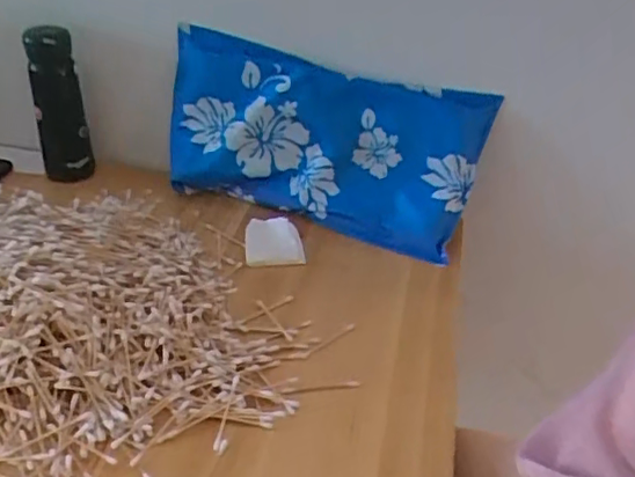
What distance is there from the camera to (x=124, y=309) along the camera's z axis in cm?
57.9

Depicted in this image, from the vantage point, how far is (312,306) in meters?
0.637

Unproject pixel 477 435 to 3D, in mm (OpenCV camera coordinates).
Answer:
(143, 176, 582)

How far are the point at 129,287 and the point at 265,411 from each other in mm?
175

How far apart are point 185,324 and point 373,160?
27.0 cm

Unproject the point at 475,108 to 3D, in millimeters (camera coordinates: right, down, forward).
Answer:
(169, -139, 698)

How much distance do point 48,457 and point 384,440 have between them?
0.864 feet

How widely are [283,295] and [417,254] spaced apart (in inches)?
6.31

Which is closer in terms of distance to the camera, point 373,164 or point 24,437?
point 24,437

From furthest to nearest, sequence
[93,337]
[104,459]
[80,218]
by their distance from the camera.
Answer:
[80,218] > [93,337] > [104,459]

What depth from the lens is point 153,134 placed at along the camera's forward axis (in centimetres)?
83.7

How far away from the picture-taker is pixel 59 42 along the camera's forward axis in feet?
2.190

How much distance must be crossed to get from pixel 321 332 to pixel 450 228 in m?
0.197

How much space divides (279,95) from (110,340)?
0.296 m

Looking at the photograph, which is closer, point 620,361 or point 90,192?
point 620,361

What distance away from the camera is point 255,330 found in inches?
24.03

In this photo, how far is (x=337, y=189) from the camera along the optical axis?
0.718 m

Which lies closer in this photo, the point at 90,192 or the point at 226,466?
the point at 226,466

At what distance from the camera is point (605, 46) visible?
1.972 ft

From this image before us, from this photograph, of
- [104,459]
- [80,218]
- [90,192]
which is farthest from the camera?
[90,192]

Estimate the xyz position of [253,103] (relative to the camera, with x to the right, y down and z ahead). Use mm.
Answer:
(-67, -141, 681)

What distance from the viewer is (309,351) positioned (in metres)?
0.597

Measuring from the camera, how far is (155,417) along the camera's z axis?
1.722 ft
